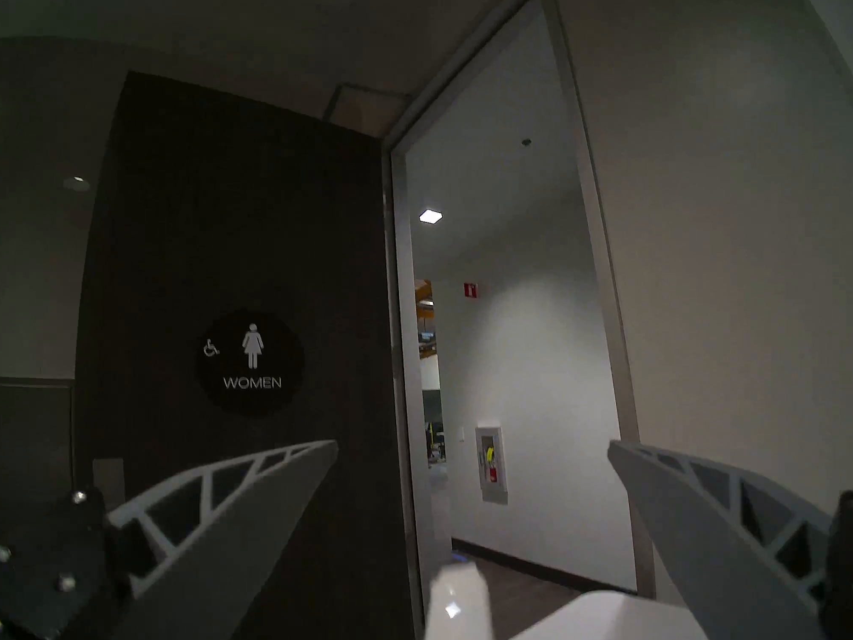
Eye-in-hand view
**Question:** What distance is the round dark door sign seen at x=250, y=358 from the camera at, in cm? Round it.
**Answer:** 114 cm.

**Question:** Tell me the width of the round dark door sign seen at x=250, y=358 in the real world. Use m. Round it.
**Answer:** 0.29 m.

